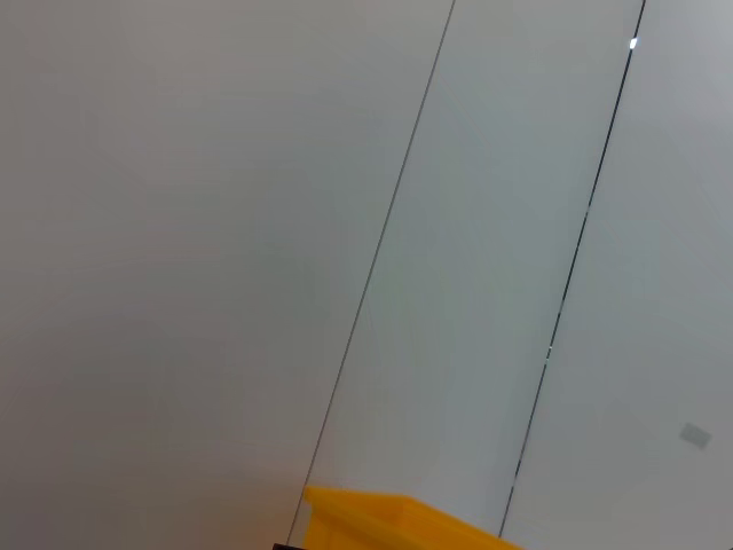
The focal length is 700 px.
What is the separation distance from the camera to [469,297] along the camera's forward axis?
2.595ft

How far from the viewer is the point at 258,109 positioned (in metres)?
0.536

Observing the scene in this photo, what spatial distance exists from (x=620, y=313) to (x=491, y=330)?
19.3 cm

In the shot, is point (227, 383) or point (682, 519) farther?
point (682, 519)

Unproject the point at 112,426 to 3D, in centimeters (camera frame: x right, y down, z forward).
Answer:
(-16.8, 10.2, 48.1)

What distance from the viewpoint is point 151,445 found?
1.662 ft

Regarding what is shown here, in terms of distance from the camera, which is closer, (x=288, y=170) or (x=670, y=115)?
(x=288, y=170)

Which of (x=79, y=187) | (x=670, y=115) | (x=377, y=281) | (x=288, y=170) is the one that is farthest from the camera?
(x=670, y=115)

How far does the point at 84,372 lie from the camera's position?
46.0 centimetres

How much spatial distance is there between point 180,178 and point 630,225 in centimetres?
65.4

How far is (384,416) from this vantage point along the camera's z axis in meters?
0.705

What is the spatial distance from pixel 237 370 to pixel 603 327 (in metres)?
0.551

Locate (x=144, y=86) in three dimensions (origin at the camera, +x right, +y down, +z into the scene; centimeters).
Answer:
(-14.1, -12.7, 46.5)

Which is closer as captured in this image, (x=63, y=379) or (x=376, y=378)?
(x=63, y=379)

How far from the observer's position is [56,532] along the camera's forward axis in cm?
46.3

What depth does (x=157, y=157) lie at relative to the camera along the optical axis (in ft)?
1.568

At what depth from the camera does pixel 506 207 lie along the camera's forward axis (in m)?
0.823

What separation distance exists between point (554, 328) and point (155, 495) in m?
0.612

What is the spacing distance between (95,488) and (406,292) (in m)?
0.344

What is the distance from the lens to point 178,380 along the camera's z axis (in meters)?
0.515

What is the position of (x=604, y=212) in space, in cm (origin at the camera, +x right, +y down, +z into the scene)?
(33.4, -9.0, 95.7)

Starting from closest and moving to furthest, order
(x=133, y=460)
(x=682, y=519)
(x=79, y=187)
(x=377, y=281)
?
(x=79, y=187) → (x=133, y=460) → (x=377, y=281) → (x=682, y=519)

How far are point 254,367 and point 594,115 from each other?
631 mm
